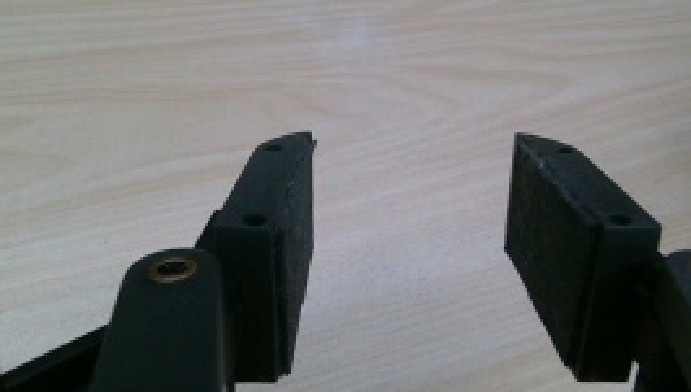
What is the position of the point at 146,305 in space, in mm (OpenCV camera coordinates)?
(-24, 13, 70)

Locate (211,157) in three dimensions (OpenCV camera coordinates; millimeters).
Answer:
(-46, -14, 196)

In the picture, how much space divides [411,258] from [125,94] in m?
0.119

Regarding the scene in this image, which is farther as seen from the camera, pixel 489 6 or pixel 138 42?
pixel 489 6

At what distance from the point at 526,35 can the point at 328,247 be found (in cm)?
15.0

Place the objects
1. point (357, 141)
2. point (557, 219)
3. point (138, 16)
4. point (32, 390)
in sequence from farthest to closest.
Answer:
point (138, 16), point (357, 141), point (557, 219), point (32, 390)

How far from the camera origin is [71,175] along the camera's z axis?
0.611 ft

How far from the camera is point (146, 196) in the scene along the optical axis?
0.185 m

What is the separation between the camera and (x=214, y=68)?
222 mm

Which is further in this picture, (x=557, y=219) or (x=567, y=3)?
(x=567, y=3)

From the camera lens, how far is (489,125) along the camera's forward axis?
0.723 feet

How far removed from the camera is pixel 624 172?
0.701 ft

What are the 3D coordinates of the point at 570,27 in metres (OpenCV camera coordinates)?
(0.109, -0.082, 0.266)

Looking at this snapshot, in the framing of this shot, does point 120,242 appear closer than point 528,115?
Yes

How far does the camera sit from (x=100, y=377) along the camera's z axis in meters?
0.059

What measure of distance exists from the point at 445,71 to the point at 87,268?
0.508 ft

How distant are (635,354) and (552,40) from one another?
21.1 centimetres

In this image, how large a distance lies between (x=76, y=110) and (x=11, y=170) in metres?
0.030

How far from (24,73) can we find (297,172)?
160 mm

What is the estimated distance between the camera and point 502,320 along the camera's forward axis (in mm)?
172

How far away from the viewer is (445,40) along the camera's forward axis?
248mm

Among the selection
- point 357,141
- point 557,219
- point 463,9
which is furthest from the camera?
point 463,9

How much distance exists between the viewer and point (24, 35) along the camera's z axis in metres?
0.221
